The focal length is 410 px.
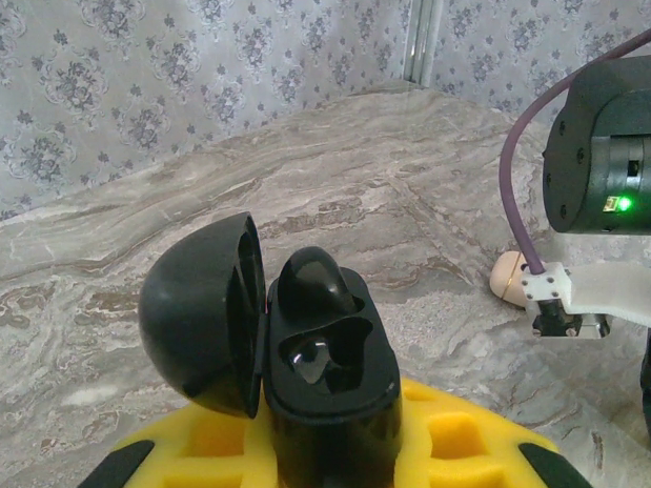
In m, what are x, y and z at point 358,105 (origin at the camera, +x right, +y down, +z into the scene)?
(0.053, -0.223, 0.665)

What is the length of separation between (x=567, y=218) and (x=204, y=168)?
417mm

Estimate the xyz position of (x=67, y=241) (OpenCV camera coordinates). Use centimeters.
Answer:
(-24.5, -0.3, 39.1)

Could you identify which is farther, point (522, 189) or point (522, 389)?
point (522, 189)

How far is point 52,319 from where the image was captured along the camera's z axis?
0.318m

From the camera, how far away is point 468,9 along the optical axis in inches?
28.15

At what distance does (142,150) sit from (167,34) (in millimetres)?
140

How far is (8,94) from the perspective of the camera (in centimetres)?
39.7

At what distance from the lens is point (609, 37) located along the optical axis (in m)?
0.591

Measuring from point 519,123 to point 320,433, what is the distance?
26.3cm

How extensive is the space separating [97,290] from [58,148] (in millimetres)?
205

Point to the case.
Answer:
(334,387)

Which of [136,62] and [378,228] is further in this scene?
[136,62]

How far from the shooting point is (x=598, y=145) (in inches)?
6.09

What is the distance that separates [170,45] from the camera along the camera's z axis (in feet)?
1.584

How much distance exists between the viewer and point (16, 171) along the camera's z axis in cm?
43.1

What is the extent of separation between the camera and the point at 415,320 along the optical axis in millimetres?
325

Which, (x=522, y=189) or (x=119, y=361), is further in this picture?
(x=522, y=189)
